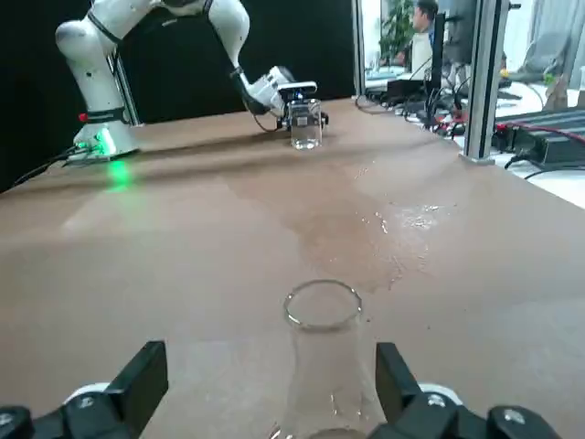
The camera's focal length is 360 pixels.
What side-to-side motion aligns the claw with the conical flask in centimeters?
3.8 right
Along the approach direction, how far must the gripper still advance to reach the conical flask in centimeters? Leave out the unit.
10.6
